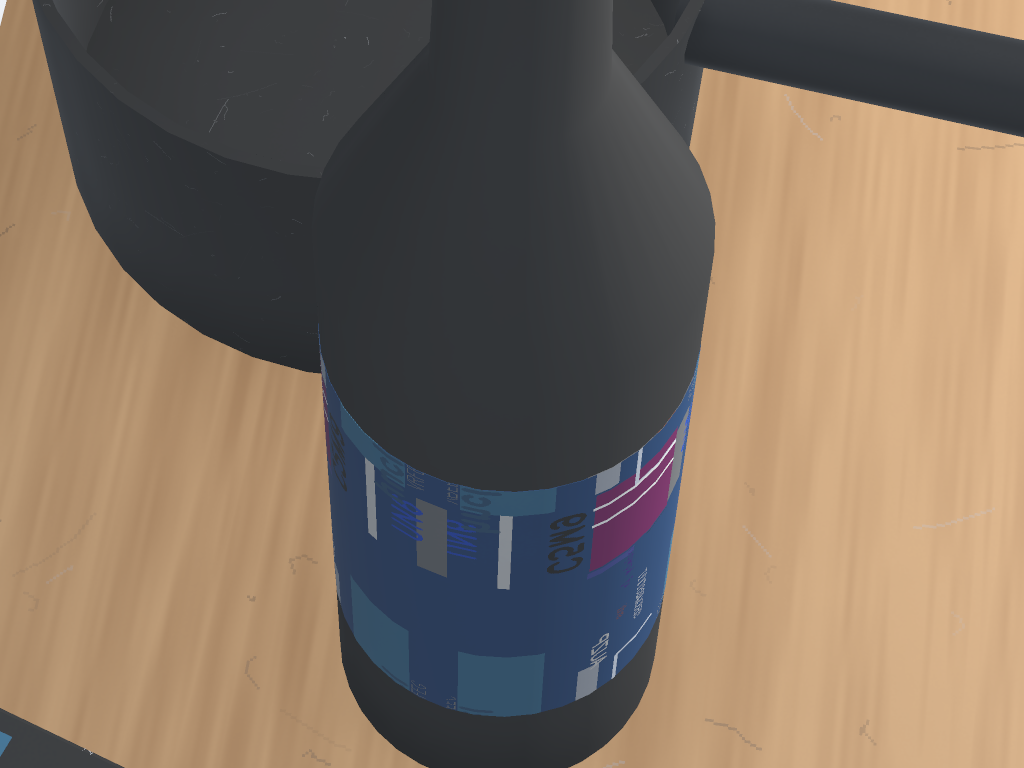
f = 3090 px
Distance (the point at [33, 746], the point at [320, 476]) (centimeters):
23.0
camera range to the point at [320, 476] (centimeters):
76.5
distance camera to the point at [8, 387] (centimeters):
77.5
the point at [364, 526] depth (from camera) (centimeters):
63.9
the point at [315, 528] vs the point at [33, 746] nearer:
point at [33, 746]
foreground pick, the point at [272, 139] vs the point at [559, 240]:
point at [559, 240]
